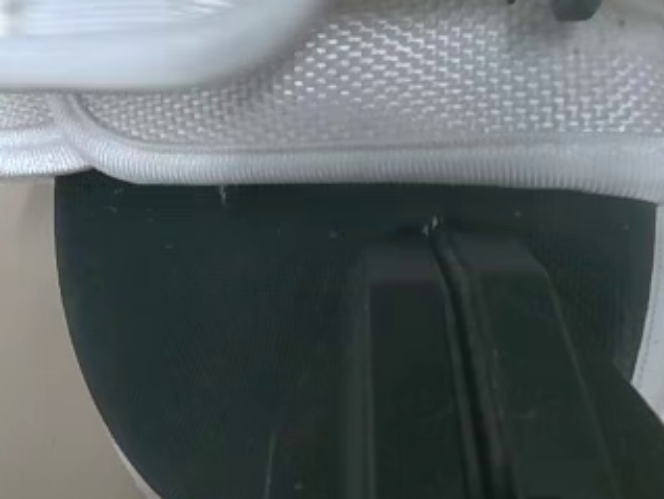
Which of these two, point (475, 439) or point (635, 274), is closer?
point (475, 439)

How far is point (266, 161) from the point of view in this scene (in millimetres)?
97

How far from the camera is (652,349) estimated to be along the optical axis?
0.097m

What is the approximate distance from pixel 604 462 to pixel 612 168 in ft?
0.133

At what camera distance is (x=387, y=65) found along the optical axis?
0.295 ft

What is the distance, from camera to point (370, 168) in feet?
0.309

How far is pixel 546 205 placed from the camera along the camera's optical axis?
0.092 m

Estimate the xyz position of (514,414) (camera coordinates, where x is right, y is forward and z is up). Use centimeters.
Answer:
(1.3, 6.0, -1.2)

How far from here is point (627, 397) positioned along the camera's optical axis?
0.208ft

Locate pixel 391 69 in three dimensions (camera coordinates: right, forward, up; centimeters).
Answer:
(0.7, 9.0, 2.0)

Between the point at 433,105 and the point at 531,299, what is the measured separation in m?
0.029

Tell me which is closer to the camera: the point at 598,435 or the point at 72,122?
the point at 598,435

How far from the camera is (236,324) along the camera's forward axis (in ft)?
0.346

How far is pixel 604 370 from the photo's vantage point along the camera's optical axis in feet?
0.215

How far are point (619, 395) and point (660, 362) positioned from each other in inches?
1.53

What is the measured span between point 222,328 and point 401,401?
49mm

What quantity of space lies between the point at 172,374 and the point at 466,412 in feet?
0.186

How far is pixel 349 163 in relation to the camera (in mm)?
95

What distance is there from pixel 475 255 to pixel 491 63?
0.025 metres

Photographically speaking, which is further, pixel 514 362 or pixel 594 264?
pixel 594 264

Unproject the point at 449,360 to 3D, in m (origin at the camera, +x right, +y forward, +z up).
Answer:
(0.009, 0.064, -0.009)
